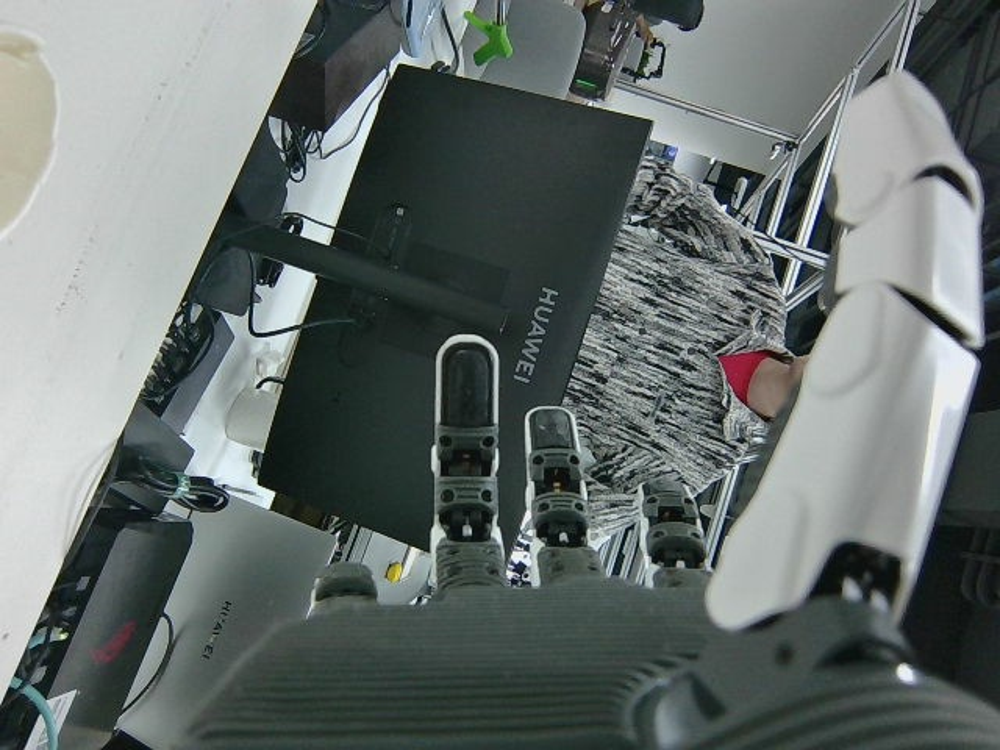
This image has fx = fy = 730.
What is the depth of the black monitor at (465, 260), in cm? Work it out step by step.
True size ≈ 51.7 cm
Edges: (376, 530), (522, 92)
Apparent size = √((522 − 376)² + (530 − 92)²) = 462 px
Depth = focal length × true size ÷ apparent size = 730 × 51.7 ÷ 462 = 81.7 cm
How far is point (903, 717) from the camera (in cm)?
7.1
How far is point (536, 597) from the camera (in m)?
0.105
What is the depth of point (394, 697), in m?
0.090
